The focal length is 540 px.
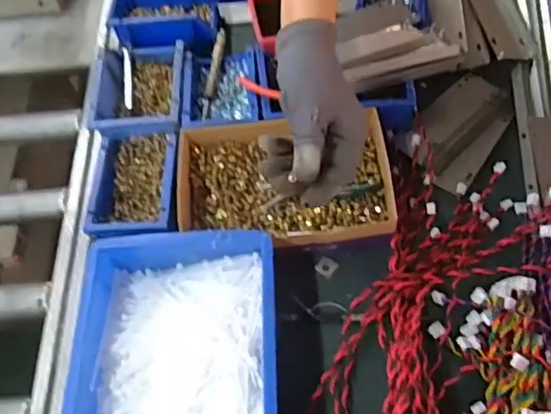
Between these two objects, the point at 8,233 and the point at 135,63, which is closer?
the point at 135,63

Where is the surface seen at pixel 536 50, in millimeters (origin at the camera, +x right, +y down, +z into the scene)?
(388, -233, 788)

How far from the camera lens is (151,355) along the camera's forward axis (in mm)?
600

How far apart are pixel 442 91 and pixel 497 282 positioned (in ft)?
0.974

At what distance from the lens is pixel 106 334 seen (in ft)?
1.995

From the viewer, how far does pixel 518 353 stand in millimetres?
567

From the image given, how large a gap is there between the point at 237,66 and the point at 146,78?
13.7cm

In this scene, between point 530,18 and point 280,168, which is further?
point 530,18

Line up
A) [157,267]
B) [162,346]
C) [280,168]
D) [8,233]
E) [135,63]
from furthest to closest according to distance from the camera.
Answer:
[8,233]
[135,63]
[157,267]
[162,346]
[280,168]

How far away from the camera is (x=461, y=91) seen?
2.544ft

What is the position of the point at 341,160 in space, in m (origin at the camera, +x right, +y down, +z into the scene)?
(0.056, -0.040, 0.461)

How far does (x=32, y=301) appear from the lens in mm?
723

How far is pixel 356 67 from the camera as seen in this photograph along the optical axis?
0.700m

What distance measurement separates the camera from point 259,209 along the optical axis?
70.6 cm

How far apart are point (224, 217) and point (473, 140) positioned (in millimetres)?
356

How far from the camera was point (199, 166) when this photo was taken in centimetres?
73.1

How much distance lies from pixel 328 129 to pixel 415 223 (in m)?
0.280

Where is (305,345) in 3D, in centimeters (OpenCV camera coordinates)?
(3.5, 15.9, 62.6)

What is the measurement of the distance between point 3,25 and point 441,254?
86.1 cm

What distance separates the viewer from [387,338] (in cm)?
59.8

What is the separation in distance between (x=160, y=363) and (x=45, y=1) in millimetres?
708

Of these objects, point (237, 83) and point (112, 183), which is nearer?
point (112, 183)

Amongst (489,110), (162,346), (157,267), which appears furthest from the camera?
(489,110)
